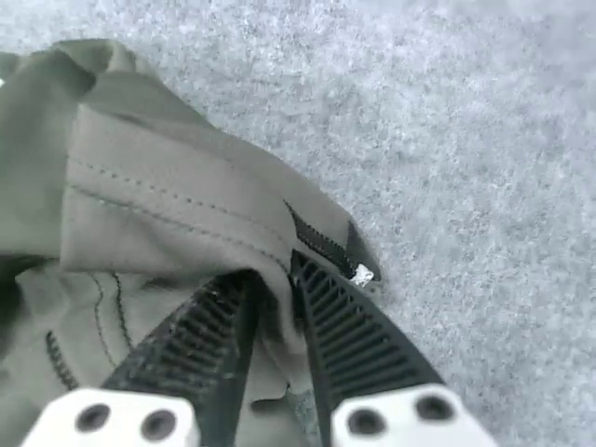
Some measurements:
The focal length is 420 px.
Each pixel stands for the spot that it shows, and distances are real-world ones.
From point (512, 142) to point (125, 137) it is 6 in.
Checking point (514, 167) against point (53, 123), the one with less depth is point (53, 123).
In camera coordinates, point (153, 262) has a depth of 5 in.
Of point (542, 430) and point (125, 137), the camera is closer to point (125, 137).
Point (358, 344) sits 4 in from the camera.
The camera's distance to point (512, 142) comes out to 7 in.
